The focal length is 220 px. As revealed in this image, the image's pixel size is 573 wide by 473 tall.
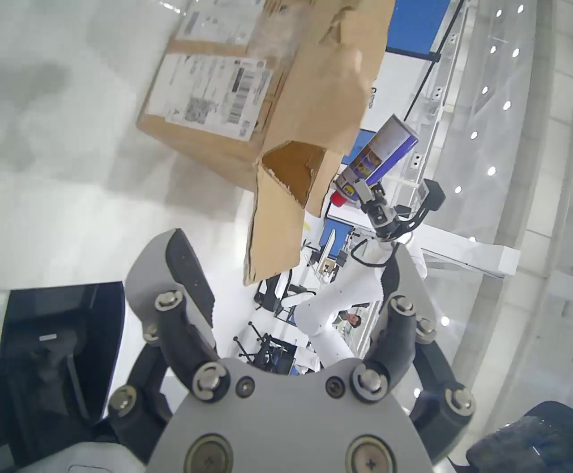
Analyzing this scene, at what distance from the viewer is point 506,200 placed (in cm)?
445.4

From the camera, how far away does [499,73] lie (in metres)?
4.586

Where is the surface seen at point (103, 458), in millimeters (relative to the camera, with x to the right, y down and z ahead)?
(-313, 367, 309)

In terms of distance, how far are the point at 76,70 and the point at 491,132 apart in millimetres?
7245

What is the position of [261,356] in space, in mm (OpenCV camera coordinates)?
(-455, 1761, 3098)

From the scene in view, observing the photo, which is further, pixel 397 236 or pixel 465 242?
pixel 465 242

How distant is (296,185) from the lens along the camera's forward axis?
1.649ft

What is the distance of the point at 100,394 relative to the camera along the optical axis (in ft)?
1.881

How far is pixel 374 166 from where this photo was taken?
0.382 m

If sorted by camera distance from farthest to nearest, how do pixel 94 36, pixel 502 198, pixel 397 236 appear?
pixel 502 198, pixel 397 236, pixel 94 36

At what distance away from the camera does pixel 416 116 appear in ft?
17.943

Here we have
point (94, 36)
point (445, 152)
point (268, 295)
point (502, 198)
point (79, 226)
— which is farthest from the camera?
point (445, 152)

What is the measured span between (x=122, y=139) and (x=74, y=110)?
0.161 feet

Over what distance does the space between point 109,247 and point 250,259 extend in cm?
19.5

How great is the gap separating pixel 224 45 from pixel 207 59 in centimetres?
2.5

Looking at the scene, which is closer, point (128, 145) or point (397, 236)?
point (128, 145)

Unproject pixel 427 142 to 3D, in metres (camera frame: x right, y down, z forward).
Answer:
(3.629, -2.536, 5.651)

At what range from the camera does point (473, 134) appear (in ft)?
17.312

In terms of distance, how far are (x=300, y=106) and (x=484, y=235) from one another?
6208 millimetres

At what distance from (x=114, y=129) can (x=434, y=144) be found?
7.274m

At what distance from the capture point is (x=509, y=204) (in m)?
4.405

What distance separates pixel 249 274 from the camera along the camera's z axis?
7.79 inches

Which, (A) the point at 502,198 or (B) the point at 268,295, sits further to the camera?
(A) the point at 502,198
